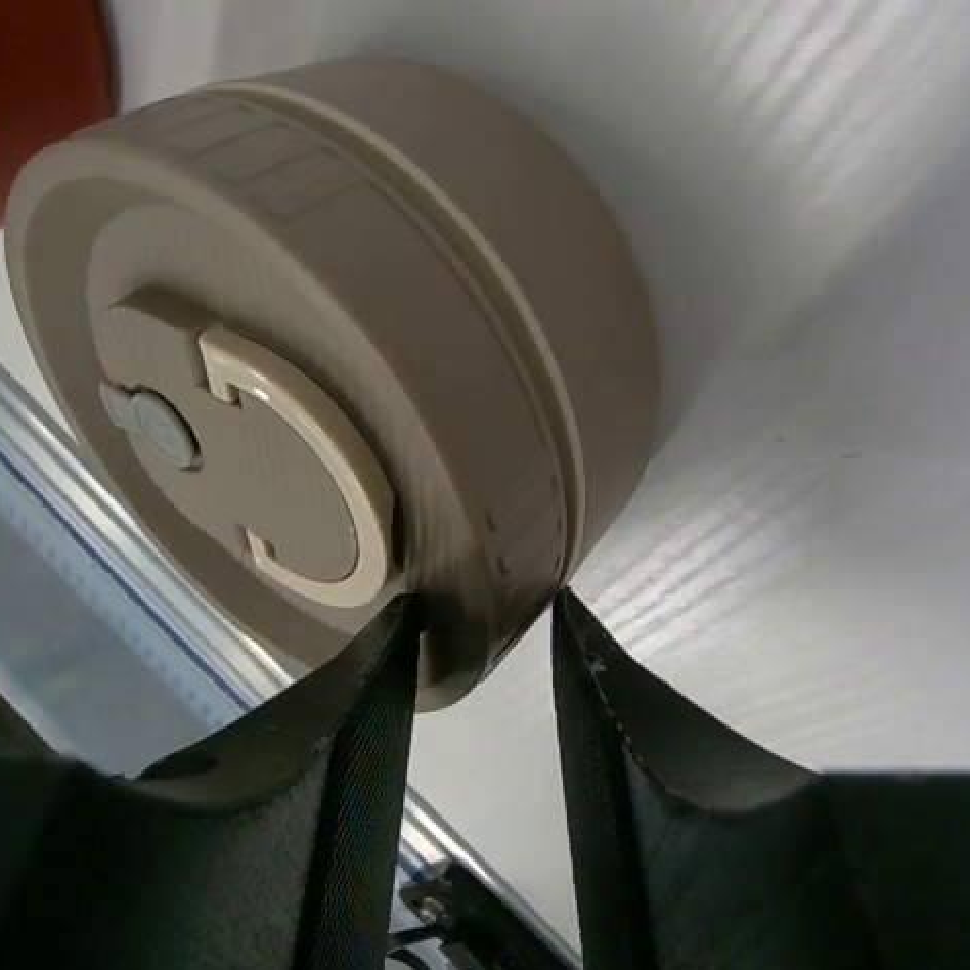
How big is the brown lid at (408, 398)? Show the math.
True size: about 10.0 cm
Edge pixels: (140, 110), (570, 573)
Apparent size = sqrt((570 - 140)^2 + (573 - 110)^2) = 632 px
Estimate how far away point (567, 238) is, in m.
0.13
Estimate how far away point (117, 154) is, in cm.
11.2
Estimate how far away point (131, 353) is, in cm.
14.4
